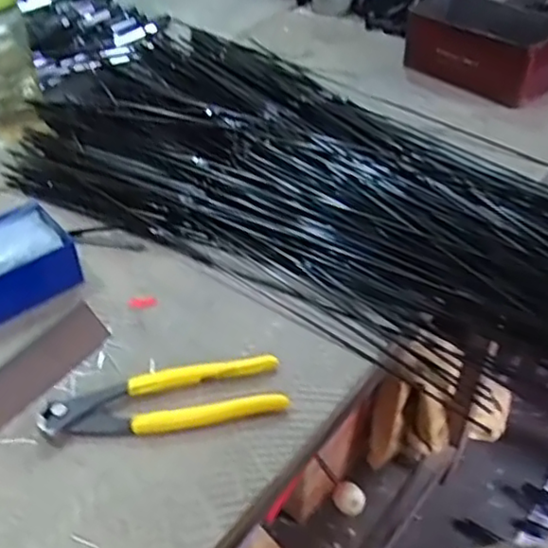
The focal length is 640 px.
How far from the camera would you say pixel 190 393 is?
452 mm

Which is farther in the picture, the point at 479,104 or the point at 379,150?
the point at 479,104

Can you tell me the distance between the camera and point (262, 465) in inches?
16.30

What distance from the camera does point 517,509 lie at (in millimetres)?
1254

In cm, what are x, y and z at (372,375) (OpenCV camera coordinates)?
(7.0, 7.3, 46.9)

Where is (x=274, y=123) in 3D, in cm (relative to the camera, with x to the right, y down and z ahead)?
(0.0, -14.8, 63.1)

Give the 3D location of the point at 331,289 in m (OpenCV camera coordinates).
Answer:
(0.046, 0.012, 0.523)

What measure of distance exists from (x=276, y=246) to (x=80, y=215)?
20.4cm

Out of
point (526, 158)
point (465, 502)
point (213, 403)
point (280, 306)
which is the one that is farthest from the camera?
point (465, 502)

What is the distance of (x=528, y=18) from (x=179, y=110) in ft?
1.38

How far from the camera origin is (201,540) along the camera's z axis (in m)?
0.38

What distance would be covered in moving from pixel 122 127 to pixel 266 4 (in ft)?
1.88

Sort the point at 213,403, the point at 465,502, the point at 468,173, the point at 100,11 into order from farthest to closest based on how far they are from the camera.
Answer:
the point at 465,502 → the point at 100,11 → the point at 468,173 → the point at 213,403

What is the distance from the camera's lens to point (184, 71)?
2.330 ft

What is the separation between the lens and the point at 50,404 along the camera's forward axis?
0.43m

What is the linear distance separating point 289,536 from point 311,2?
3.110 feet

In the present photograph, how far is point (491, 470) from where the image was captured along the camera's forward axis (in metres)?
1.28

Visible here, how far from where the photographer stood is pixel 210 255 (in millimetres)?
568

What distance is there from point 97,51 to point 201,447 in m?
0.60

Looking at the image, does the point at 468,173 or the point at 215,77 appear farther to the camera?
the point at 215,77

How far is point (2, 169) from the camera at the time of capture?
66.9 centimetres

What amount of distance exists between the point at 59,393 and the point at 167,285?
0.13 metres

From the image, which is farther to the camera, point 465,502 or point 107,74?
point 465,502
